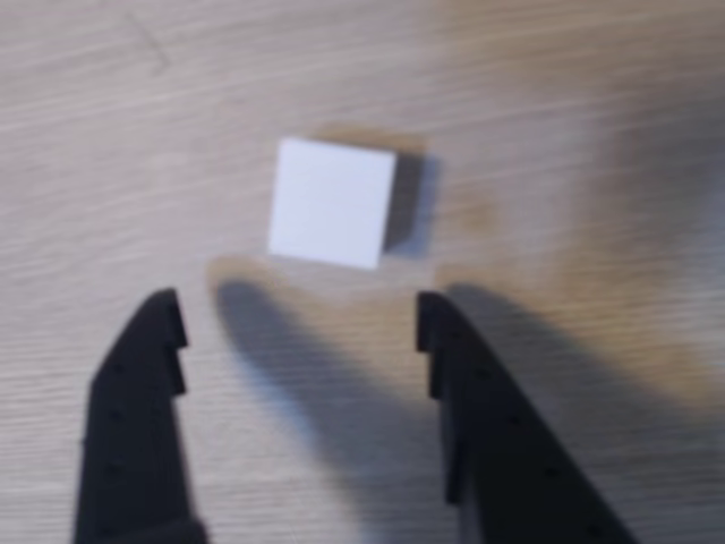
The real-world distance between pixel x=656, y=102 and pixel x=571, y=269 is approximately 2.6 inches.
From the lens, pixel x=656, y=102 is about 5.5 inches away.
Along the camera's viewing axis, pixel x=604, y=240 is 5.7 inches out.
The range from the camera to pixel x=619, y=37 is 5.5 inches.
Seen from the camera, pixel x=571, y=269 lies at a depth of 5.8 inches.
